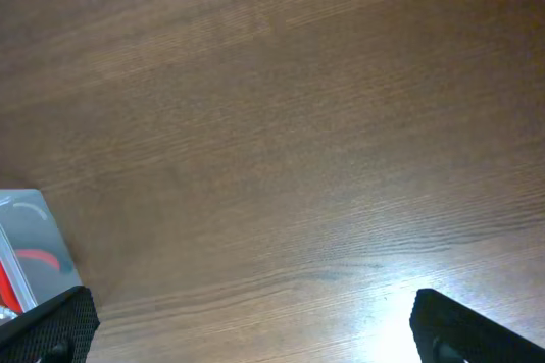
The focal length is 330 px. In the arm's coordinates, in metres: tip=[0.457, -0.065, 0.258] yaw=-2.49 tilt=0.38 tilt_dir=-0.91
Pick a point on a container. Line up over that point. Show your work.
Container: at (2, 217)
Going straight down, the gripper lands at: (252, 202)
Error right in the image ~ -0.215 m
Error up in the image ~ -0.005 m
Image right, in the arm's axes = (cos(yaw), sin(yaw)) = (cos(-2.49), sin(-2.49)) = (-0.795, -0.606)
Image up, in the arm's axes = (-sin(yaw), cos(yaw)) = (0.606, -0.795)
Move = error right * image right + error up * image up = -0.215 * (-0.795, -0.606) + (-0.005) * (0.606, -0.795) = (0.168, 0.134) m
Goal = tip + move = (0.457, -0.065) + (0.168, 0.134) = (0.625, 0.069) m
Distance to move = sqrt(0.168**2 + 0.134**2) = 0.215 m
Lined up before moving (within 0.02 m)? 0.215 >= 0.02, so no
